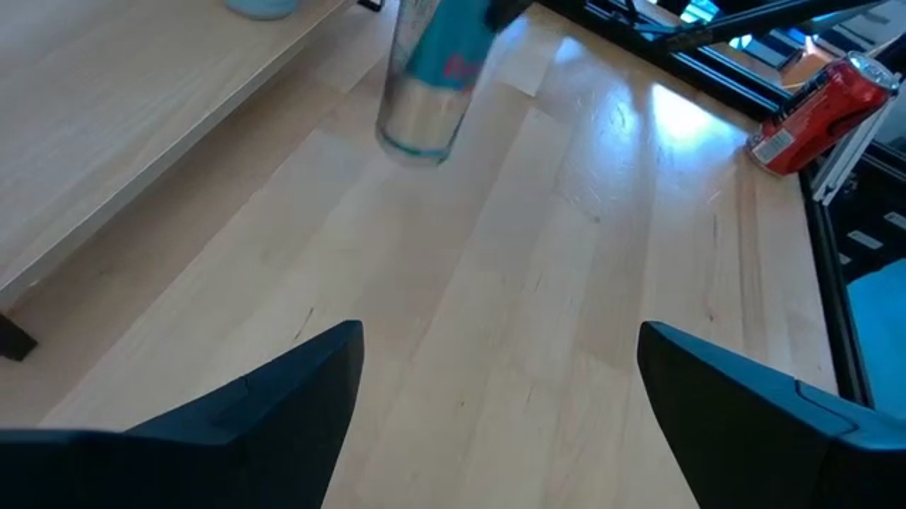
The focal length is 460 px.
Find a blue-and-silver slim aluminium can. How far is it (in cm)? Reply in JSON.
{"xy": [445, 34], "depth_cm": 22.7}
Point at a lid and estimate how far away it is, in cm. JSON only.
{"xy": [869, 68], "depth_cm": 43.5}
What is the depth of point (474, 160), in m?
0.38
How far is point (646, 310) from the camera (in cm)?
35.0
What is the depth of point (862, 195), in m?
0.60
